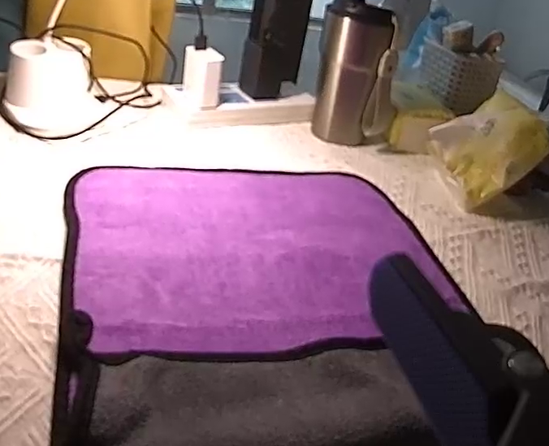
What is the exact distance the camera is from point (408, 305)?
0.105 metres

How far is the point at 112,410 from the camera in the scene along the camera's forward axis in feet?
0.714

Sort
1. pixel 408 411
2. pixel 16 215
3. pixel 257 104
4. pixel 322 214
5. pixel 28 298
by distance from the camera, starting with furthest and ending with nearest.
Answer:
pixel 257 104, pixel 322 214, pixel 16 215, pixel 28 298, pixel 408 411

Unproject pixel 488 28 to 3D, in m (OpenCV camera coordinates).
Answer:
(1.233, -0.976, 2.439)

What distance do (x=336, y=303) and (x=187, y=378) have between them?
0.129 meters

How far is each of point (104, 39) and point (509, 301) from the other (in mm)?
500

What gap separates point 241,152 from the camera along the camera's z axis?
522 mm

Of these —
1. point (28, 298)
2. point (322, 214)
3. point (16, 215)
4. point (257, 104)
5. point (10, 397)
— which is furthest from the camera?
point (257, 104)

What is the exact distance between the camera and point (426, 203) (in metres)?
0.512

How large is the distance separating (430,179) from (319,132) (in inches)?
5.75

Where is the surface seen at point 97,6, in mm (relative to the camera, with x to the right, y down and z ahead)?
(-190, -235, 485)

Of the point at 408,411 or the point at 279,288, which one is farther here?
the point at 279,288

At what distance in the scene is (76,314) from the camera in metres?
0.278

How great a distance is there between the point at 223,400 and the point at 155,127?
34.8cm

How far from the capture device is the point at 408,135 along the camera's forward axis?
1.947 ft

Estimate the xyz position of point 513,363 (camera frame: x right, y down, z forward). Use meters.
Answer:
(0.044, 0.027, 0.082)

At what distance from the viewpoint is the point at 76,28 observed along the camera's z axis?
19.48 inches

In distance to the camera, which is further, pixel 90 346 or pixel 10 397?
pixel 90 346

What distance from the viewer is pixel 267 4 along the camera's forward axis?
703 mm

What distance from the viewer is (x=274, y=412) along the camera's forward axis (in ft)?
0.834

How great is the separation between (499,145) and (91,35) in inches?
18.34

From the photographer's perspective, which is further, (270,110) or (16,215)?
(270,110)

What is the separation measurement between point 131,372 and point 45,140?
0.290 meters
